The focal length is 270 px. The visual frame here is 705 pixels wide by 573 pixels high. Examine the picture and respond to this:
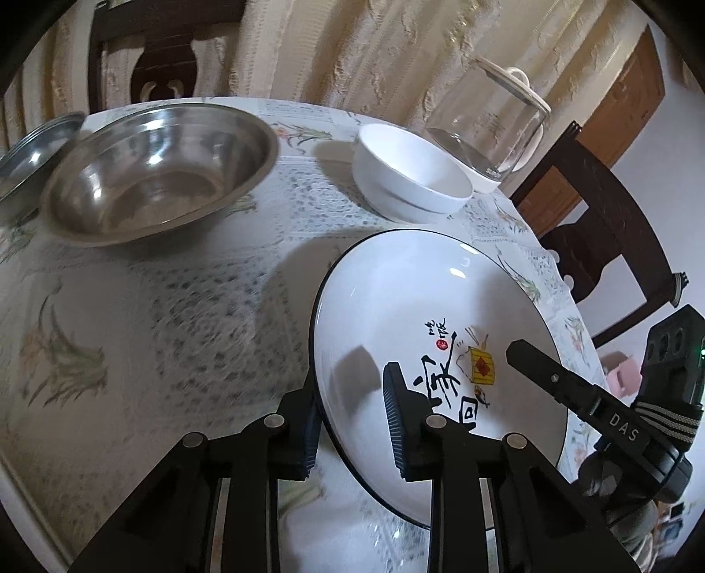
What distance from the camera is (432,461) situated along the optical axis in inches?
2.56

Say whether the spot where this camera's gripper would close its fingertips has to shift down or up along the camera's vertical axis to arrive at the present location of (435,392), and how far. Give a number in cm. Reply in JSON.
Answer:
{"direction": "down", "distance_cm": 1.9}

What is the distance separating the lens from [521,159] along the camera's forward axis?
36.8cm

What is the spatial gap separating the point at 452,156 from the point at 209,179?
1.001 feet

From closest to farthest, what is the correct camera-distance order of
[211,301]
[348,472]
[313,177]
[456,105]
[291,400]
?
[291,400]
[348,472]
[211,301]
[313,177]
[456,105]

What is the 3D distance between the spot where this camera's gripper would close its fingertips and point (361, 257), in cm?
5.7

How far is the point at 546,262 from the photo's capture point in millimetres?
331

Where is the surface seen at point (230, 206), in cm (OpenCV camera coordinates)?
(-8.9, -6.7, 17.5)

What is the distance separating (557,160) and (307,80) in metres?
0.514

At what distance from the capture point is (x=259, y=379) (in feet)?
0.410

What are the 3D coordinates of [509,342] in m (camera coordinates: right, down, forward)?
(0.116, 0.033, 0.177)

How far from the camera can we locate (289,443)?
7.1 centimetres

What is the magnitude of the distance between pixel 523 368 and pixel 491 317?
5.3 cm

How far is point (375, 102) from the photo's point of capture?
1.894ft

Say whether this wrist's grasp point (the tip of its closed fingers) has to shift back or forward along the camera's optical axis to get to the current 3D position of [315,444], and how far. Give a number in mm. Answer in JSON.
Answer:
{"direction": "back", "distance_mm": 49}

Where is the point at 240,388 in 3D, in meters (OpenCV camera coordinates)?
(-0.055, 0.044, 0.119)

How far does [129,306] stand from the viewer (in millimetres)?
113

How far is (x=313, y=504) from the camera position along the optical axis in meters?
0.100

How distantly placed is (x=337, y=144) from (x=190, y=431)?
301 millimetres

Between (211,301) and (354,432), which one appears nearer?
(354,432)

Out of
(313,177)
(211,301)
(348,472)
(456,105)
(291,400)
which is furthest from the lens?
(456,105)

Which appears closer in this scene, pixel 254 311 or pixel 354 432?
pixel 354 432

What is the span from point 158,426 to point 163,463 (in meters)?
0.058

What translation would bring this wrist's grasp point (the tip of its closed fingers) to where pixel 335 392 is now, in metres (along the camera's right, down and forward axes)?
(-0.007, 0.004, -0.025)

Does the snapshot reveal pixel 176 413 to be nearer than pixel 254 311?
Yes

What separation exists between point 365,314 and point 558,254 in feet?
1.711

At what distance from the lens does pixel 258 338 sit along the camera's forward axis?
13.6cm
